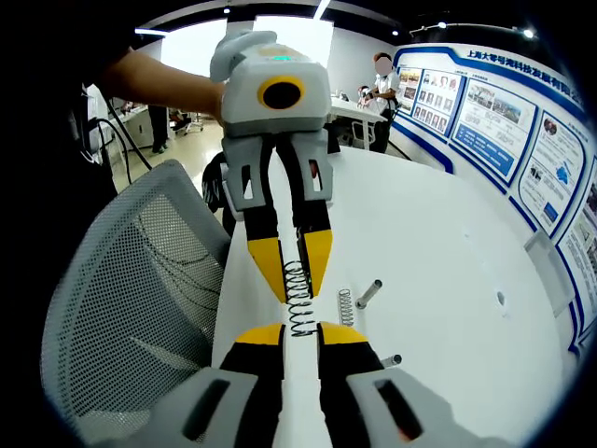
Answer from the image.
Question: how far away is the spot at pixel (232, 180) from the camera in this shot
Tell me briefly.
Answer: The depth of the spot at pixel (232, 180) is 13.1 centimeters.

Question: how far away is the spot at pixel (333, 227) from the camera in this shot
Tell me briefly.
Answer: The depth of the spot at pixel (333, 227) is 36.5 centimeters.

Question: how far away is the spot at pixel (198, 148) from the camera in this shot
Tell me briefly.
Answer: The depth of the spot at pixel (198, 148) is 241.3 centimeters.

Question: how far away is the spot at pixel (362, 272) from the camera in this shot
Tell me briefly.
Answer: The depth of the spot at pixel (362, 272) is 29.8 centimeters.

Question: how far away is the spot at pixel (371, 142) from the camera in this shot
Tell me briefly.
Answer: The depth of the spot at pixel (371, 142) is 218.8 centimeters.

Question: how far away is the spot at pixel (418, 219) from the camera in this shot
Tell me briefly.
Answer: The depth of the spot at pixel (418, 219) is 42.8 centimeters.

